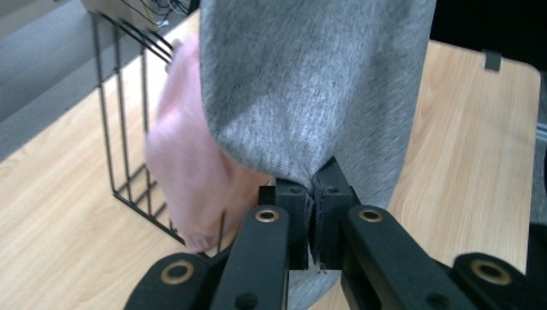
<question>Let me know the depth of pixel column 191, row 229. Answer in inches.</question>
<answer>9.3 in</answer>
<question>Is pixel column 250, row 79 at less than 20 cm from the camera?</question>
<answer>Yes</answer>
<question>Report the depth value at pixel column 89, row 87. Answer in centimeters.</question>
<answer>132.6 cm</answer>
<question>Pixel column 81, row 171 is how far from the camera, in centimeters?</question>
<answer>35.8 cm</answer>
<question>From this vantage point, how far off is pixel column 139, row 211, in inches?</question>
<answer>12.6 in</answer>
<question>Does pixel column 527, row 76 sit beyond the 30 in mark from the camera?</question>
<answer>No</answer>
